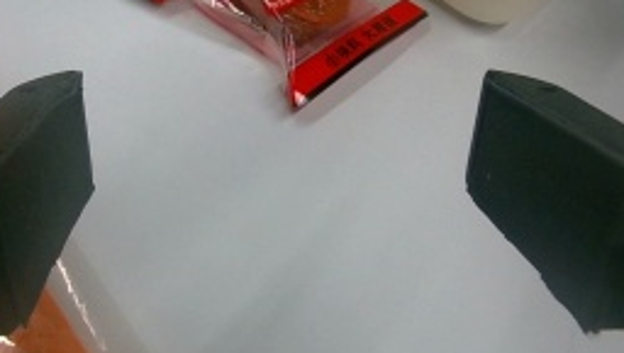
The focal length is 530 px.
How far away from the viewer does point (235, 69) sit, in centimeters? Roughly 22.8 cm
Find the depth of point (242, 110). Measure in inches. Roughly 8.5 in
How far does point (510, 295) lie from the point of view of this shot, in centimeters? Roughly 20.0 cm
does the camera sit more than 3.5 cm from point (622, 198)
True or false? True
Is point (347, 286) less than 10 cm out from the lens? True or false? False
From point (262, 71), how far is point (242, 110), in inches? Roughly 1.0 in
